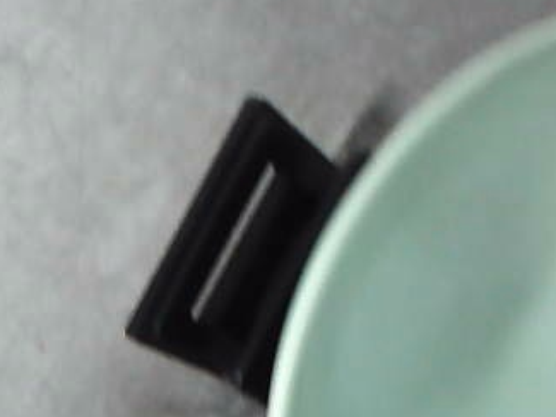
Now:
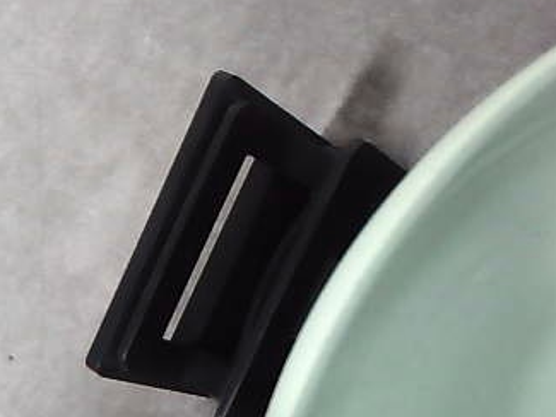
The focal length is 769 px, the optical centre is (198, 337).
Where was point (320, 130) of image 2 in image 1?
[328, 156]
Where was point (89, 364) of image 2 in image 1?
[126, 334]
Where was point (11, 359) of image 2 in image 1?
[43, 348]
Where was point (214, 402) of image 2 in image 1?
[226, 382]
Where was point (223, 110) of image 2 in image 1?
[251, 127]
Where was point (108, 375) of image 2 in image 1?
[141, 344]
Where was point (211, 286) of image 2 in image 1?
[231, 277]
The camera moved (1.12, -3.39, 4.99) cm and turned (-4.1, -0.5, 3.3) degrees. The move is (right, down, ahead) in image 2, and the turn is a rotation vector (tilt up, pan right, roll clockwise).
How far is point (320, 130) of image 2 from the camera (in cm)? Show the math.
In image 1: (328, 156)
Lens distortion: small
With the camera's turn undone = (328, 156) rotated by (4.1, 0.5, -3.3) degrees = (325, 89)
Shift in y = 89 - 130 = -41 px
Pixels from centre = 89 - 337 = -248 px
Depth = (focal length * move down - pixels from centre * move ahead) / shift = (769 * (-3.39) - (-248) * 4.99) / (-41) = (-2606.91 - (-1237.52)) / (-41) = -1369.39 / (-41) = 33.4 cm
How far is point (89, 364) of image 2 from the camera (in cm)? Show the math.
In image 1: (126, 334)
Lens distortion: small
With the camera's turn undone = (126, 334) rotated by (4.1, 0.5, -3.3) degrees = (131, 283)
Shift in y = 283 - 364 = -81 px
Pixels from centre = 283 - 337 = -54 px
Depth = (focal length * move down - pixels from centre * move ahead) / shift = (769 * (-3.39) - (-54) * 4.99) / (-81) = (-2606.91 - (-269.46)) / (-81) = -2337.45 / (-81) = 28.9 cm
